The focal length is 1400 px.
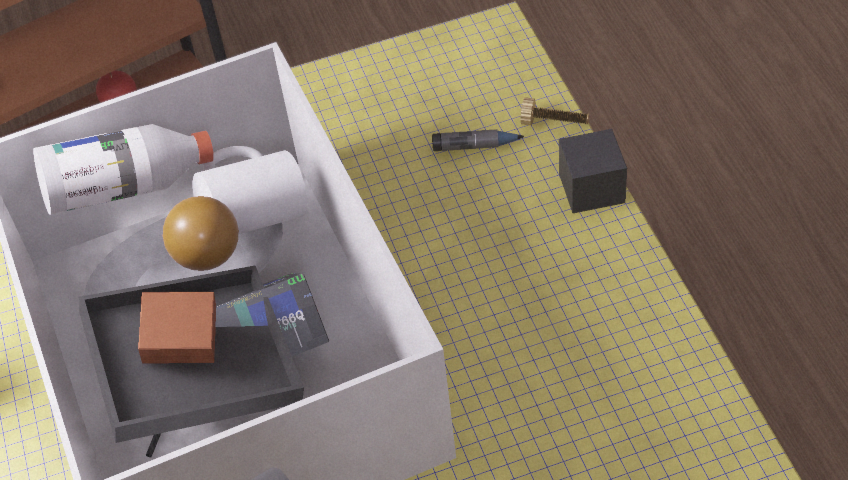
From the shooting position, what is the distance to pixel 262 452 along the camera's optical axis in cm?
110.9

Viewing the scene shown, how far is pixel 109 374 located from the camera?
116.3cm

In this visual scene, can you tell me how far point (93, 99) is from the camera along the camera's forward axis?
2.445 m

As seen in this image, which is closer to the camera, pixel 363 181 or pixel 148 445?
pixel 148 445

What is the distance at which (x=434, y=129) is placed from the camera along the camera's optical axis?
149.4cm

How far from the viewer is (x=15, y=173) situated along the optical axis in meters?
1.327

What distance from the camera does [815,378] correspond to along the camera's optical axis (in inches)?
87.45

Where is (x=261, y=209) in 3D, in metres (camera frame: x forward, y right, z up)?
(1.289, -0.150, 0.028)

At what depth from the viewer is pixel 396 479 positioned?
1224mm

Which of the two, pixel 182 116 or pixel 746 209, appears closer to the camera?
pixel 182 116

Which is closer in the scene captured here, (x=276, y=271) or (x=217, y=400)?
(x=217, y=400)

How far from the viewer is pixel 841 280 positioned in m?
2.337

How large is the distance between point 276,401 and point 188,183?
1.156 feet

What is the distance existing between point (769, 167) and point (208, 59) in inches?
43.91

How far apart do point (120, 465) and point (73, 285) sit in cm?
22.2

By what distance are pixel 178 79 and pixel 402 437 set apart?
0.412 meters

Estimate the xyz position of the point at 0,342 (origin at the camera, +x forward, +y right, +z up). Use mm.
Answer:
(1361, -412, -100)
